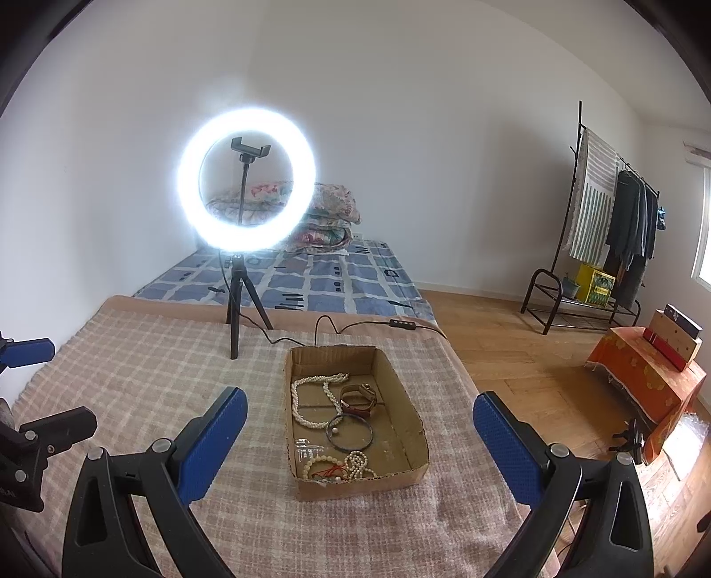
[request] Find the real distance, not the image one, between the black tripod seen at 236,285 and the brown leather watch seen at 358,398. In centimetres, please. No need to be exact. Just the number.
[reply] 32
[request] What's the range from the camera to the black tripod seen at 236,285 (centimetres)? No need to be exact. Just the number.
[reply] 51
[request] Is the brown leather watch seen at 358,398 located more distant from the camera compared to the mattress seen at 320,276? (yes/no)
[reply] No.
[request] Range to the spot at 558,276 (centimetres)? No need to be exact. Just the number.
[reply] 170
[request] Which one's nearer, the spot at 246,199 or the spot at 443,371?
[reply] spot at 443,371
